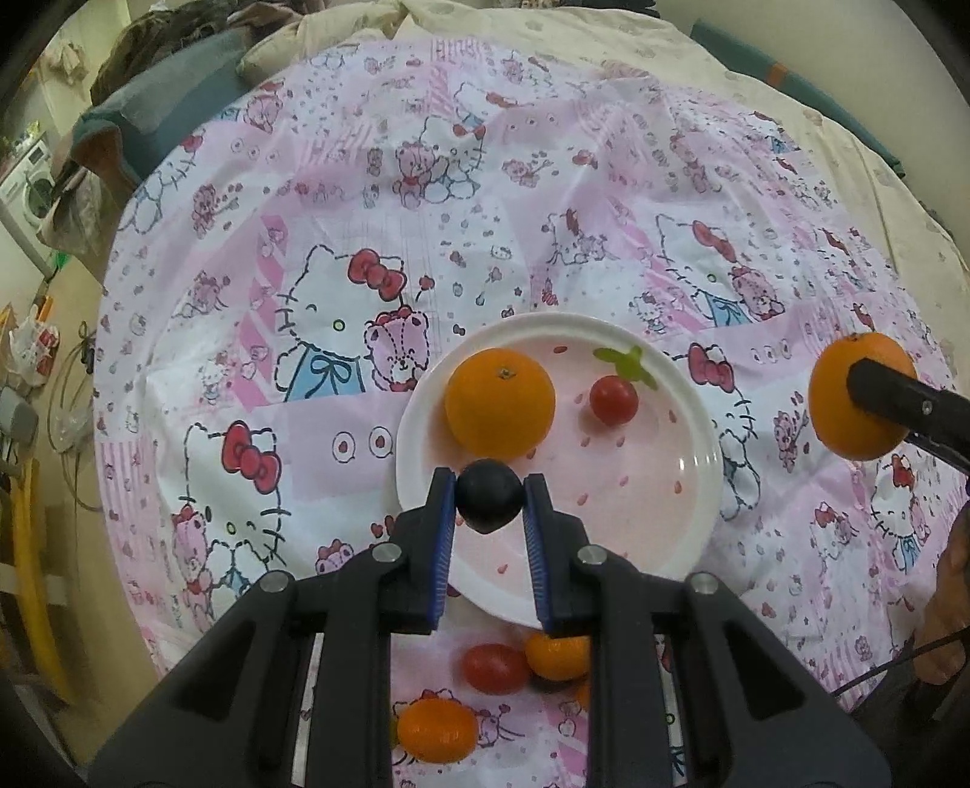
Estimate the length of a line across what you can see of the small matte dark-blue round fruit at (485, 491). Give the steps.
Physical size ≈ 2.1 cm
Edges: (468, 467), (508, 523)
Size in pixels = sqrt((508 - 468)^2 + (523 - 467)^2) = 69 px
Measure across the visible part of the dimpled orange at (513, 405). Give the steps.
Physical size ≈ 6.3 cm
Edges: (443, 395), (555, 412)
Size in pixels = sqrt((555 - 443)^2 + (412 - 395)^2) = 113 px
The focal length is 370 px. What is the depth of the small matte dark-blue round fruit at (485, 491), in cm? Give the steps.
Distance from the camera = focal length * physical size / size in pixels = 370 * 2.1 / 69 = 11.3 cm
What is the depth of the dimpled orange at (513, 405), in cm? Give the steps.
Distance from the camera = focal length * physical size / size in pixels = 370 * 6.3 / 113 = 20.6 cm
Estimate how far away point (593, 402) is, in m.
0.234
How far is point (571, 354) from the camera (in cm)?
25.4
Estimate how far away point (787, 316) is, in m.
0.267
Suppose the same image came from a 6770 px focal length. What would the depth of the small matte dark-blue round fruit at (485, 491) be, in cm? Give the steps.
Distance from the camera = focal length * physical size / size in pixels = 6770 * 2.1 / 69 = 206.0 cm
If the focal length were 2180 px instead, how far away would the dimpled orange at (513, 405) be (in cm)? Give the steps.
Distance from the camera = focal length * physical size / size in pixels = 2180 * 6.3 / 113 = 121.5 cm
